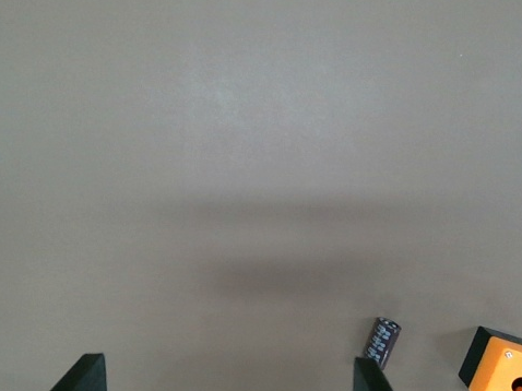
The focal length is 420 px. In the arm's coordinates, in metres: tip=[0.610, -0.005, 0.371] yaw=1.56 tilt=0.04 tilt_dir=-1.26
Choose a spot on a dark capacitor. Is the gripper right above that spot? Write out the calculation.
Dark capacitor: at (386, 331)
Going straight down, the gripper lands at: (260, 223)
Gap right in the picture ≈ 0.156 m
Gap up in the picture ≈ -0.134 m
Picture right, in the arm's axes = (cos(yaw), sin(yaw)) = (cos(1.56), sin(1.56)) = (0.011, 1.000)
Picture up, in the arm's axes = (-sin(yaw), cos(yaw)) = (-1.000, 0.011)
Move = gap right · picture right + gap up · picture up = 0.156 · (0.011, 1.000) + (-0.134) · (-1.000, 0.011) = (0.136, 0.155) m
New position = tip + move = (0.610, -0.005) + (0.136, 0.155) = (0.746, 0.150) m
Length of the move = √(0.136² + 0.155²) = 0.206 m
Lined up (within 0.02 m)? 0.206 ≥ 0.02, so no
